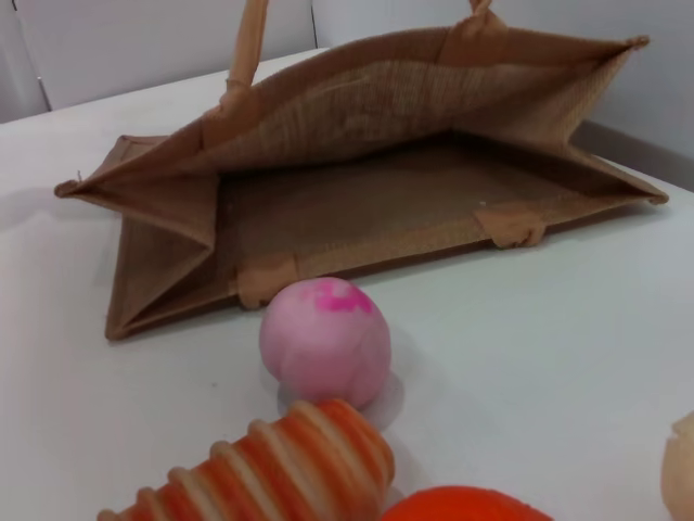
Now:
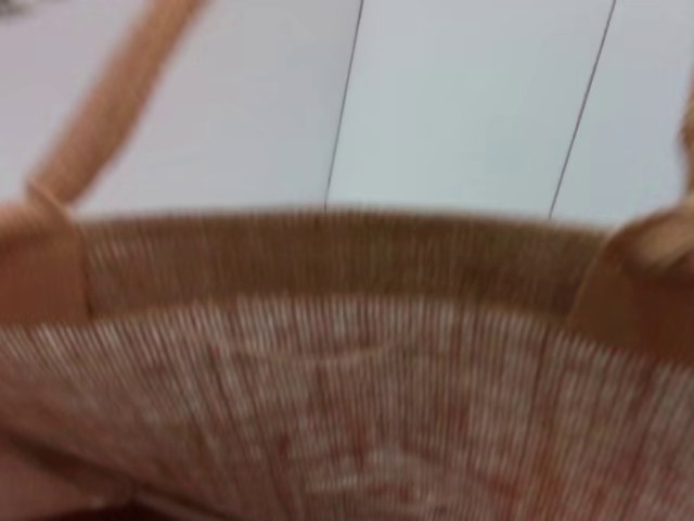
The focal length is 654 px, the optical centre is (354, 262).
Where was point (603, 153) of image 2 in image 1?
out of view
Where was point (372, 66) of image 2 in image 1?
out of view
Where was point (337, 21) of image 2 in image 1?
out of view
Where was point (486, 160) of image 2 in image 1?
out of view
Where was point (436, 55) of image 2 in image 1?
out of view
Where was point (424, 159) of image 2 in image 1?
out of view
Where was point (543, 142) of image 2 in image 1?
out of view
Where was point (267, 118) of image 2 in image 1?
out of view
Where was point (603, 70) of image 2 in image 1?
out of view
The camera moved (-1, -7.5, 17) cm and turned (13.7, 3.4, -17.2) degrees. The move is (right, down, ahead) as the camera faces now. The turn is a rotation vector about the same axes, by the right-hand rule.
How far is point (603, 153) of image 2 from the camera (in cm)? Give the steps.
In image 1: out of view, so can't triangulate
Depth ~ 50.2 cm
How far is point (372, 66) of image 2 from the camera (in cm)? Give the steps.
In image 1: out of view, so can't triangulate
Depth ~ 67.9 cm
